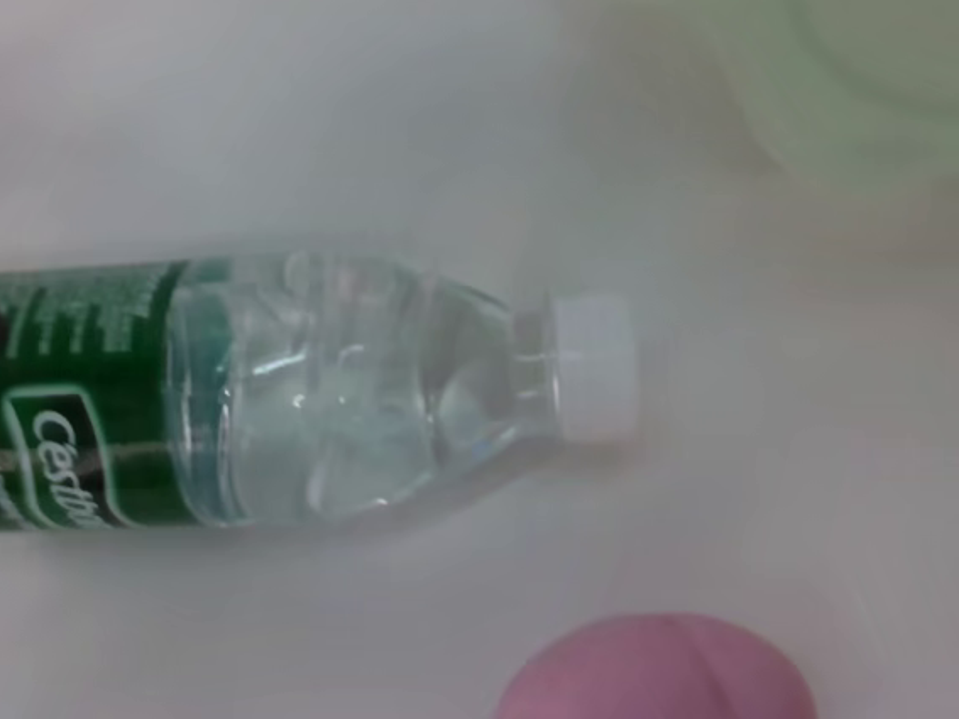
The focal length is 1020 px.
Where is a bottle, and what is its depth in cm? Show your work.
Pixel: (276, 388)
Endpoints: (249, 256), (258, 521)
Size in the image = sqrt((258 - 249)**2 + (521 - 256)**2) = 265 px
Actual size ~ 5.8 cm
Depth = focal length * actual size / size in the image = 1020 * 5.8 / 265 = 22.3 cm
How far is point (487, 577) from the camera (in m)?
0.234
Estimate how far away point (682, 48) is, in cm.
29.3
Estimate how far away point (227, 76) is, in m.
0.313
